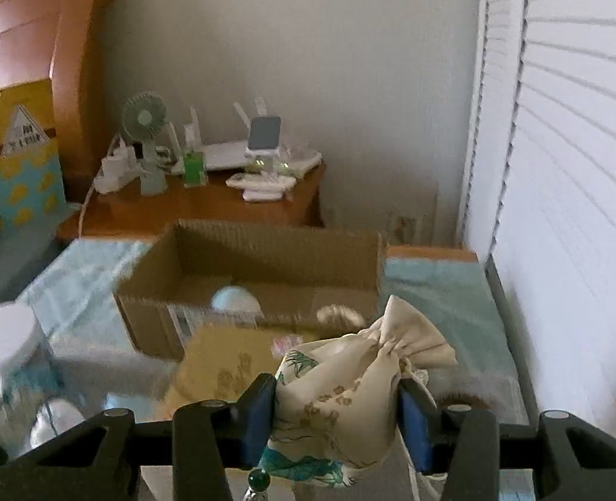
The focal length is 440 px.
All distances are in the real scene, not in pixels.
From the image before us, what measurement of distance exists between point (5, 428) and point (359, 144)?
94.0 cm

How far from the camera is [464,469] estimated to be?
0.212 ft

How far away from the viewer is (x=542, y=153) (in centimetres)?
35.9

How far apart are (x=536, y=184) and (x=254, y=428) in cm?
38.0

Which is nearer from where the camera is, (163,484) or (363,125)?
(163,484)

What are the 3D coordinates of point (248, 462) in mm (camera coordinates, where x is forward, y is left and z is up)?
(87, 13, -45)

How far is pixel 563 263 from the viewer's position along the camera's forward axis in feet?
0.987

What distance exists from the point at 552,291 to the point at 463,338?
94 millimetres

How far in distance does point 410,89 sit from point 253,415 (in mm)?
949

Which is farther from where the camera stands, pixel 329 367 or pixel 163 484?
pixel 163 484

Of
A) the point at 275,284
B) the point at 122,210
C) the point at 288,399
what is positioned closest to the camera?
the point at 288,399

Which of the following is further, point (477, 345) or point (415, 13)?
point (415, 13)

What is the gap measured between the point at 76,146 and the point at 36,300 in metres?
0.546

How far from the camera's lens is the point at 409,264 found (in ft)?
1.611

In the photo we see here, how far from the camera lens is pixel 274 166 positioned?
88.5 cm

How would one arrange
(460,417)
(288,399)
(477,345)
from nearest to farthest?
(460,417), (288,399), (477,345)

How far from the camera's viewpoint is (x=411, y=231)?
109.3 cm

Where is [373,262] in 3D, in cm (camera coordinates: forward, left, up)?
(43.1, -6.3, -1.2)

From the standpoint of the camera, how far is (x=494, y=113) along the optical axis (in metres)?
0.701

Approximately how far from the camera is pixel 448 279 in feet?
1.525

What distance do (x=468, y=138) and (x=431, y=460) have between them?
3.055 ft

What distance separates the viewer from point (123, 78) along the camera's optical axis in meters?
1.007

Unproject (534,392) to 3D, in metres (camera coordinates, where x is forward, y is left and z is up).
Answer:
(0.327, -0.192, -0.118)
